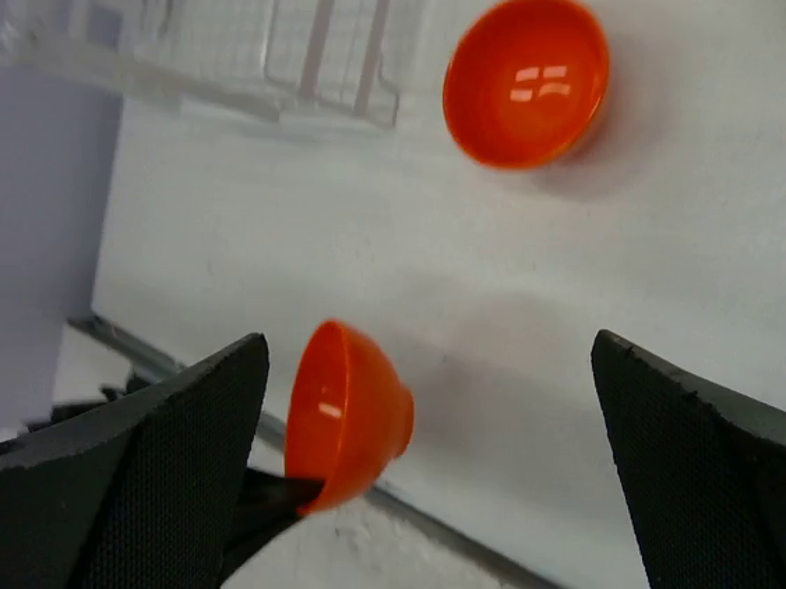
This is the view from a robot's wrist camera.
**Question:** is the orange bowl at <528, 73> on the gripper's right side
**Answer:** Yes

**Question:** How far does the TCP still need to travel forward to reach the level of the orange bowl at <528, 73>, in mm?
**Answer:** 250 mm

